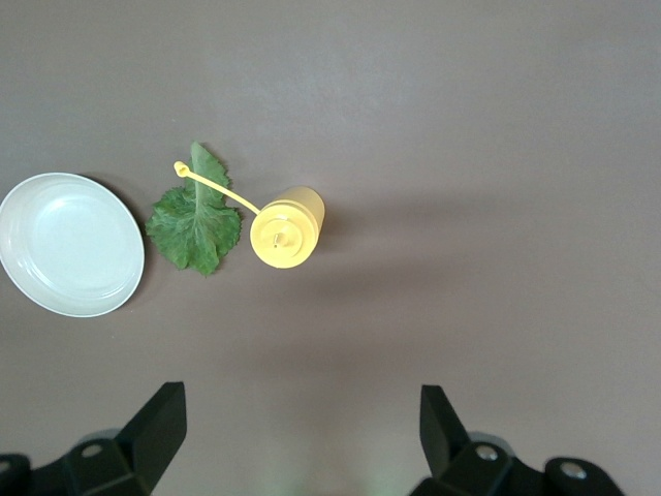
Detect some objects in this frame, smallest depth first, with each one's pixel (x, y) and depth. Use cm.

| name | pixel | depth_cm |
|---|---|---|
| green leaf | [191, 225] | 52.5 |
| white plate | [67, 242] | 54.8 |

